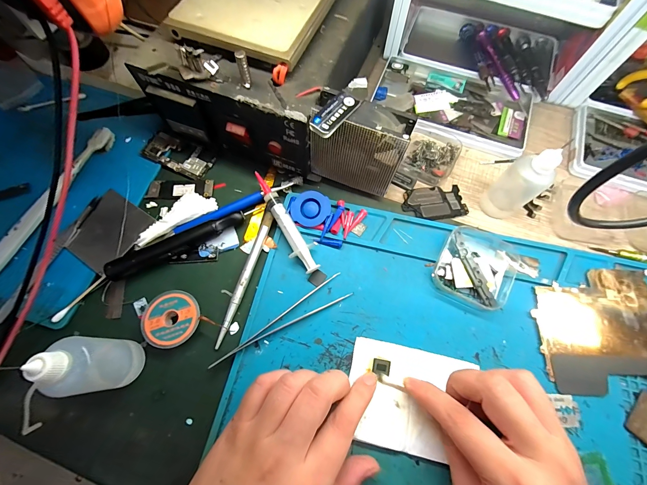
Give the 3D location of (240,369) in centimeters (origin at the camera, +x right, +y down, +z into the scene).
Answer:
(-6.8, 10.4, 22.9)

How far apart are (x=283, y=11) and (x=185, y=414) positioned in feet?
1.100

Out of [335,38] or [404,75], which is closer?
[335,38]

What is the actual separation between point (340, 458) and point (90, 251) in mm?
296

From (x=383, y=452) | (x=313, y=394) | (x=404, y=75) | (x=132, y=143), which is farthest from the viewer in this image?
(x=404, y=75)

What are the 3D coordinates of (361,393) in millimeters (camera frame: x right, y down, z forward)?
(28, 111, 208)

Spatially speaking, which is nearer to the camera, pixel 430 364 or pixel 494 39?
pixel 430 364

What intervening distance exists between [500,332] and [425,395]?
3.70 inches

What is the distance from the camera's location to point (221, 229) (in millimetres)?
266

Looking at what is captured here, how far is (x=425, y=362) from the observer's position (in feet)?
0.745

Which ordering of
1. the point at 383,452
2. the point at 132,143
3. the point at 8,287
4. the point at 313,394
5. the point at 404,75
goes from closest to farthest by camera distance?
the point at 313,394, the point at 383,452, the point at 8,287, the point at 132,143, the point at 404,75

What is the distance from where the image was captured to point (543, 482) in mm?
148

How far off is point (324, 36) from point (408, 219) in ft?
0.602

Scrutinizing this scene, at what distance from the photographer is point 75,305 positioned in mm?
245

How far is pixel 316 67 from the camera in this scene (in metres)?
0.237

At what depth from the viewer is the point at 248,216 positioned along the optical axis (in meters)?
0.278

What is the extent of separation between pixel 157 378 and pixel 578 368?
344mm

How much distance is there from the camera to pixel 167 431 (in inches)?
8.51

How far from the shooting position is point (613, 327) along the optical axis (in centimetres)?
23.7

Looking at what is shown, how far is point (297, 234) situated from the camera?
257 mm

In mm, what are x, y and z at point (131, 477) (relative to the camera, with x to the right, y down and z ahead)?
(-139, 170, 204)

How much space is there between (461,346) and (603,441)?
0.383 ft

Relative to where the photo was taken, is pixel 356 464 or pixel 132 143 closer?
pixel 356 464
